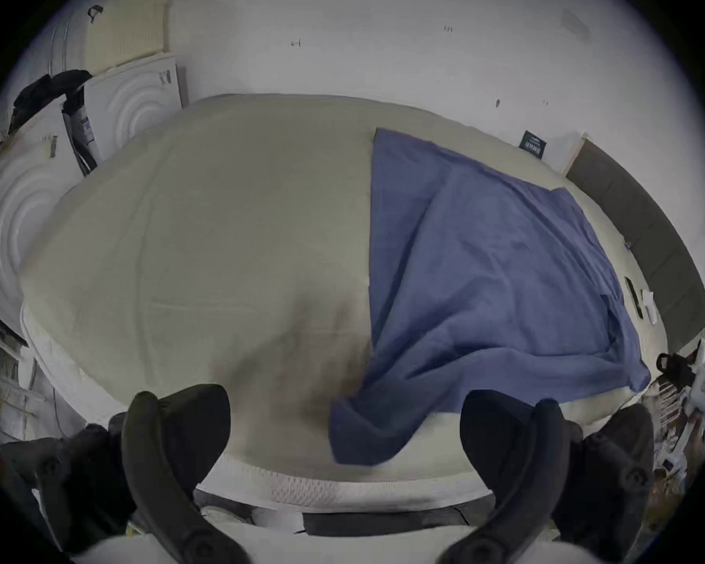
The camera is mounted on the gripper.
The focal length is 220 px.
* **sensor-to-point at <397, 257> distance (centimeters):** 21.4
* **front-most of the point at <366, 94>, the point at <367, 249>:** point at <367, 249>
* **the point at <196, 224> camera depth (centimeters):** 20.7
* **the point at <167, 179> observed depth (centimeters):** 25.4
* **measured depth of the point at <233, 153> (centimeters):** 30.2
* **the point at <345, 127> camera range (centimeters):** 41.7
* **distance the point at <397, 257> to the point at <167, 179> (centimeters):** 37.0
* **distance between the point at <196, 224> and the point at <345, 127> (centimeters):** 38.1
